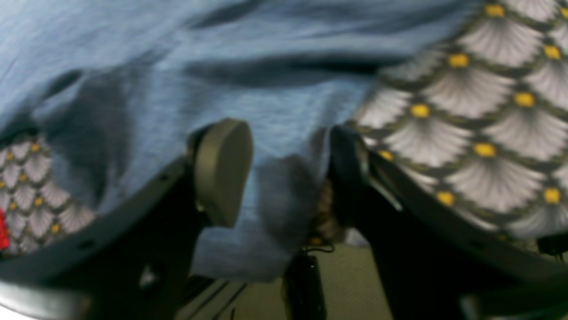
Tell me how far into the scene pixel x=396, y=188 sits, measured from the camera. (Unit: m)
0.071 metres

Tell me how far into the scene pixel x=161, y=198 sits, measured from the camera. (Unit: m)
0.069 metres

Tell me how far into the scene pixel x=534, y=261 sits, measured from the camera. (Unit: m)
0.048 metres

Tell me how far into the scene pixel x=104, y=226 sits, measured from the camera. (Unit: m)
0.060 metres

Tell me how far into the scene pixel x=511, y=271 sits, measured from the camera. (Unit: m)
0.045 metres

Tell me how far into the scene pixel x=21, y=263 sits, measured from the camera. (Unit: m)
0.048 metres

